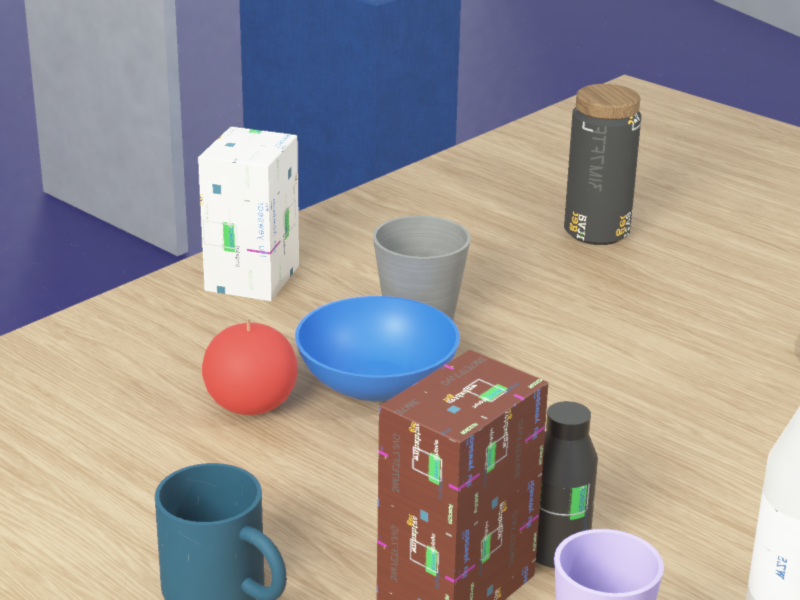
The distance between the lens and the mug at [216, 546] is 1.02 m.
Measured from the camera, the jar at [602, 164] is 1.51 m away.
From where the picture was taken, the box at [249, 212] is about 1.41 m away.
